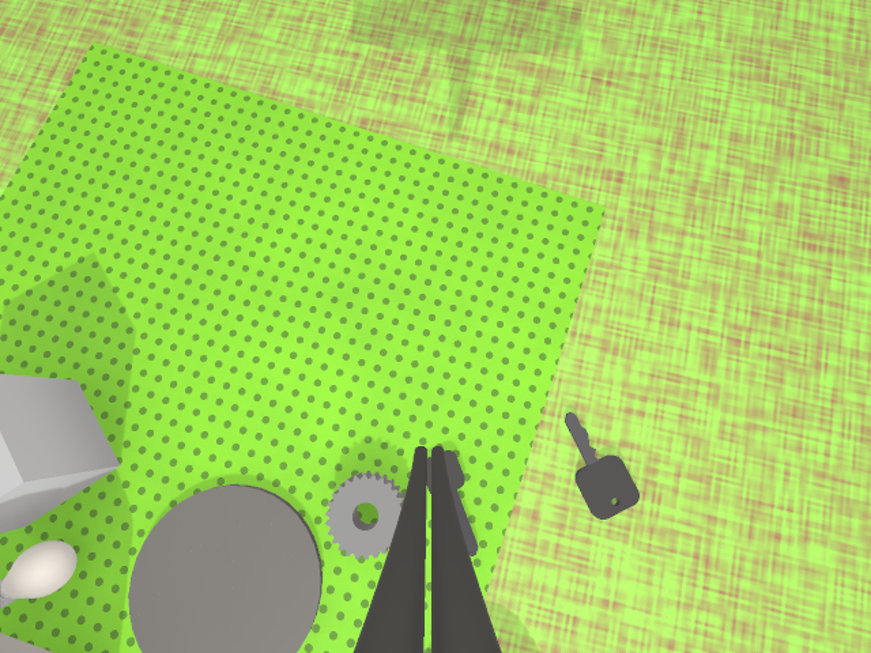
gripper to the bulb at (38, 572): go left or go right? left
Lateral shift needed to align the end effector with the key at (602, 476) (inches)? right 3.4in
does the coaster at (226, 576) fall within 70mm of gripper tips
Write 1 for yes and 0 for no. 0
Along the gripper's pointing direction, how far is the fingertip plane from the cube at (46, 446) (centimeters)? 8.3cm
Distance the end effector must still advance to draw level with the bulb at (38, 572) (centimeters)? 7.5cm
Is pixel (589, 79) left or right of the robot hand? right
